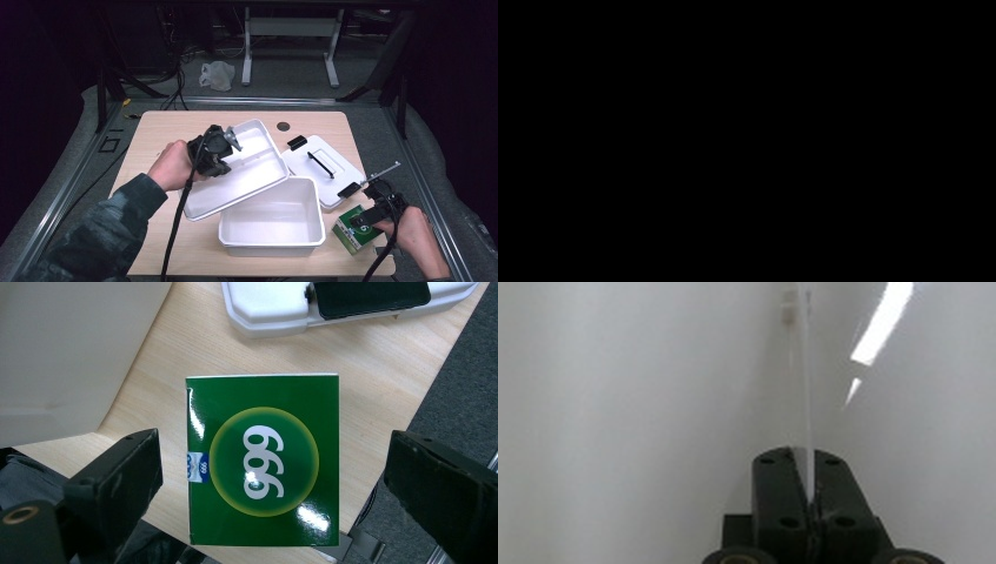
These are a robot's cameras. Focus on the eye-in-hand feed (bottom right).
depth of the tray at (615, 422): 171 millimetres
measured depth of the spot at (696, 399): 167 millimetres
straight-line distance the spot at (976, 428) to the spot at (696, 399): 93 millimetres
the spot at (635, 466)–the tray at (615, 422) distance: 17 millimetres
